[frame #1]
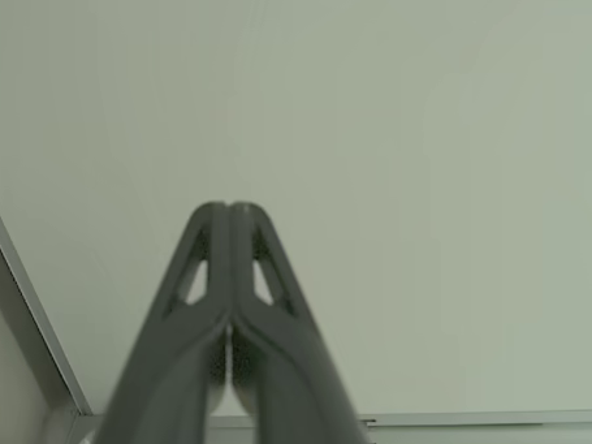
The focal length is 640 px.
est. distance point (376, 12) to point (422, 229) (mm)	248
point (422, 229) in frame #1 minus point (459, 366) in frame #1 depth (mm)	-119
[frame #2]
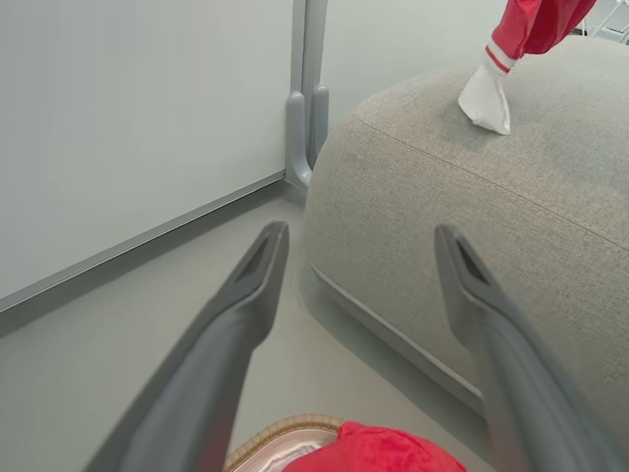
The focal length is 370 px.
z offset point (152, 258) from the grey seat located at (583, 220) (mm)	371
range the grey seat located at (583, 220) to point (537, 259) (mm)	50
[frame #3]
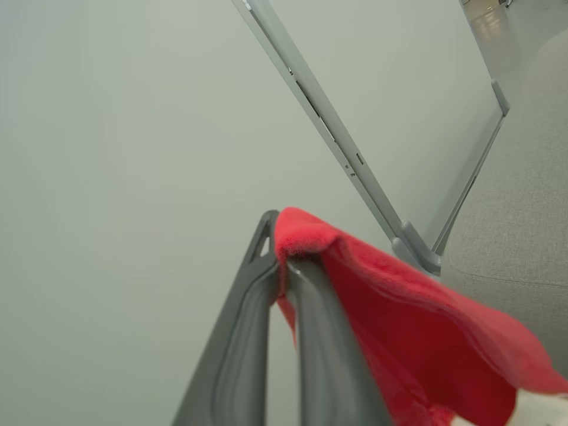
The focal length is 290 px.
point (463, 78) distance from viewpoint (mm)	1123
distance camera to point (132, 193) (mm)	457
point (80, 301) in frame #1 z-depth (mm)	797
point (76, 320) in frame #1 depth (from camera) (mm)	817
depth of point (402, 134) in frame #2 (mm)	368
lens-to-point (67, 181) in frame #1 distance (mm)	691
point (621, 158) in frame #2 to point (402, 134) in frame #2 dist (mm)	210
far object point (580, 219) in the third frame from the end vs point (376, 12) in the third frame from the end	point (580, 219) in the third frame from the end
